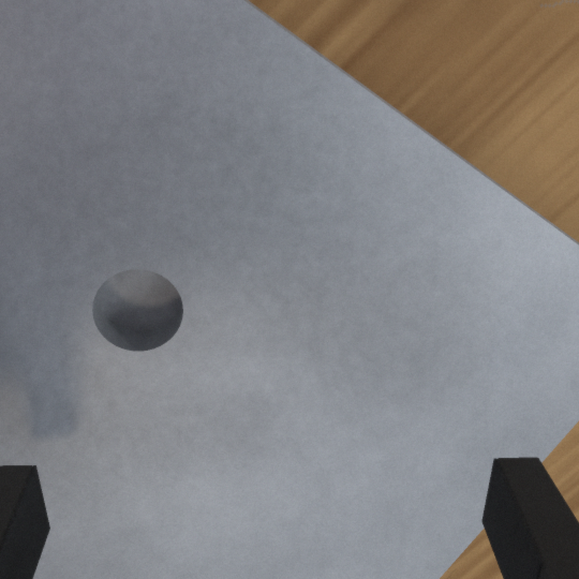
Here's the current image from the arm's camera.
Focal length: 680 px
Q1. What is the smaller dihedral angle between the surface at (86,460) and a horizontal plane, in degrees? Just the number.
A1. 0

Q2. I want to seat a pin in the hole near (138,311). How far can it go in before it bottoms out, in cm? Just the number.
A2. 1.1

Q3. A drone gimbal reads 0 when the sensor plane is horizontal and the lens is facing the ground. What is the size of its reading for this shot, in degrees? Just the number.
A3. 24

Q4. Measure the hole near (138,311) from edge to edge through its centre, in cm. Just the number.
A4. 2.0

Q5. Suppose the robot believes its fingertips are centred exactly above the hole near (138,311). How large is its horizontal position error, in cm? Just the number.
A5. 4.1

